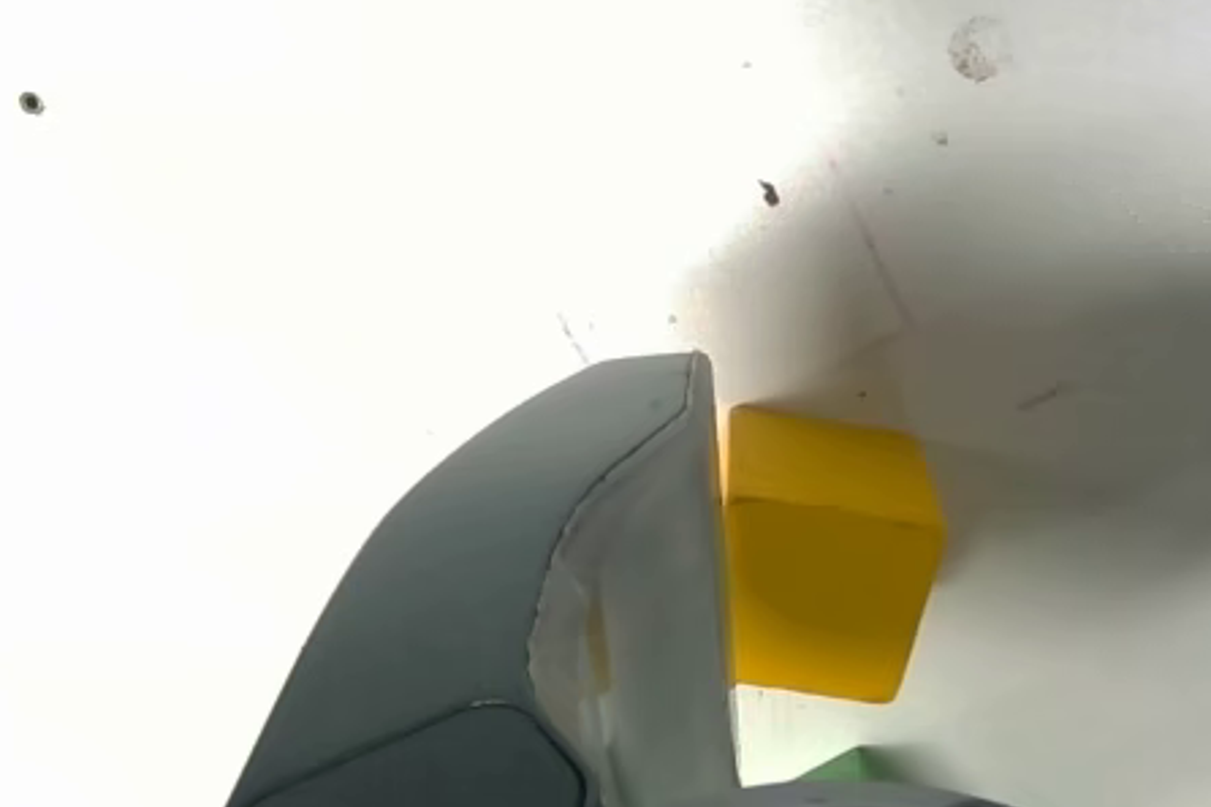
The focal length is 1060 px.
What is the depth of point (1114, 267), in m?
0.20
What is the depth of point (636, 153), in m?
0.20
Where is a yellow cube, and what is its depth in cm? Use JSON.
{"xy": [829, 552], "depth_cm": 18.8}
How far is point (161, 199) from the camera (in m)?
0.21
